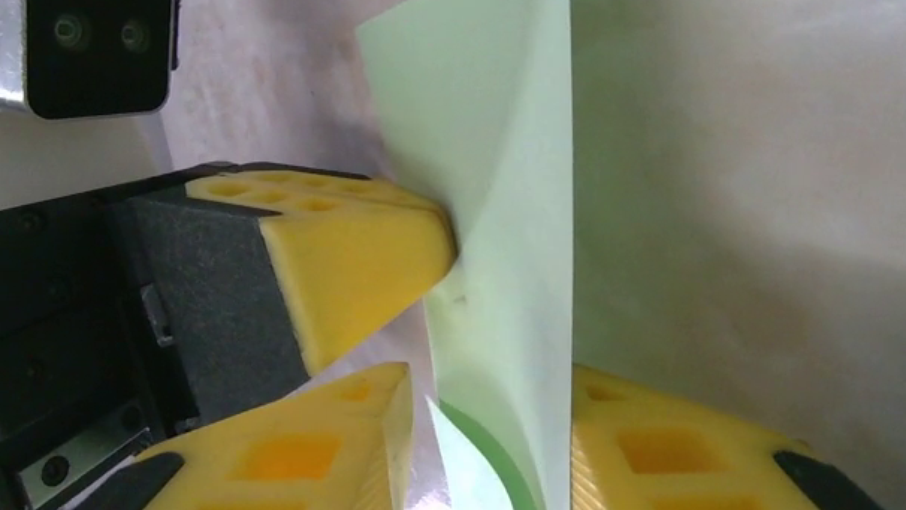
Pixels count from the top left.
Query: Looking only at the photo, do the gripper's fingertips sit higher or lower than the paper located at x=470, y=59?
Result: Lower
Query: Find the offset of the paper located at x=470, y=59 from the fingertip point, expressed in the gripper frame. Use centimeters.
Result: Left 0.2 centimetres, up 4.1 centimetres, forward 4.7 centimetres
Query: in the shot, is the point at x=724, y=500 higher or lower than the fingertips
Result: Lower
